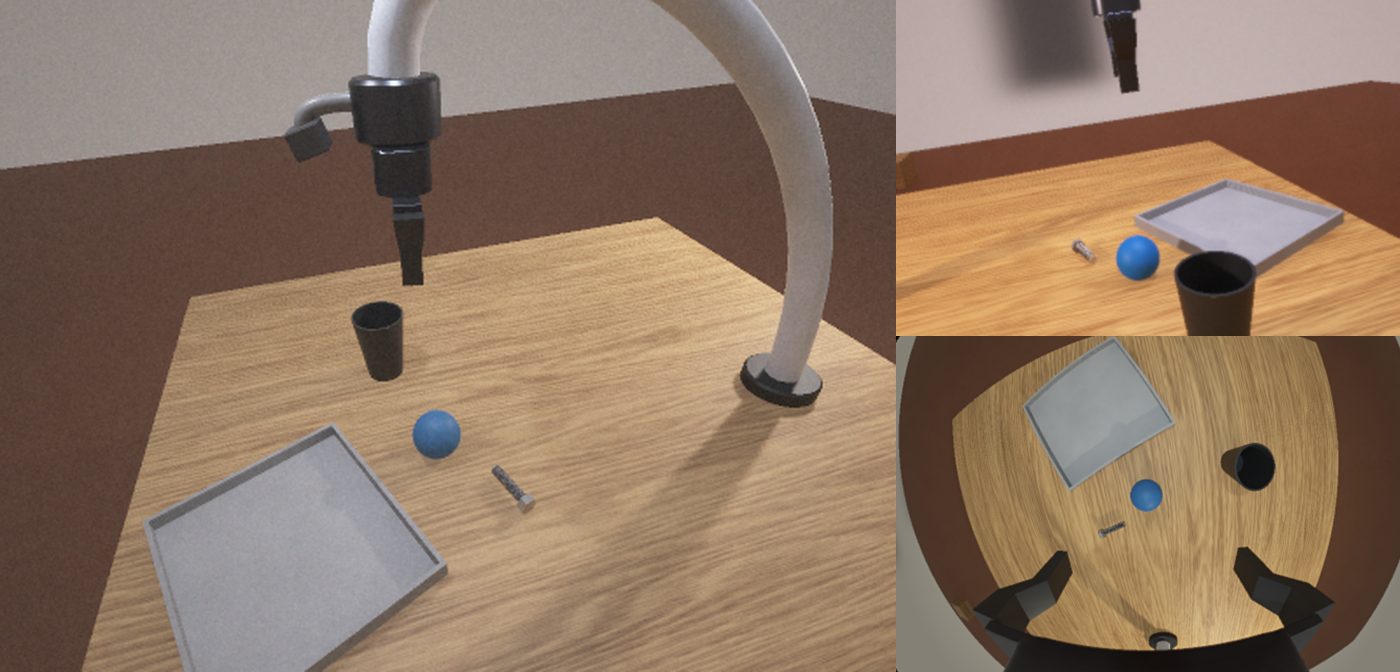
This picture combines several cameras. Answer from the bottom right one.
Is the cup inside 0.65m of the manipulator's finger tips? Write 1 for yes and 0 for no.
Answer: 1
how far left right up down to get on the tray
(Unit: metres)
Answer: Shift it 0.103m to the left and 0.137m up.
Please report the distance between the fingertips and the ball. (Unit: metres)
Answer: About 0.196m.
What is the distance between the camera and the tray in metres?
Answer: Close to 0.313m.
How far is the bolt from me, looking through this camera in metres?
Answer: It's about 0.365m away.
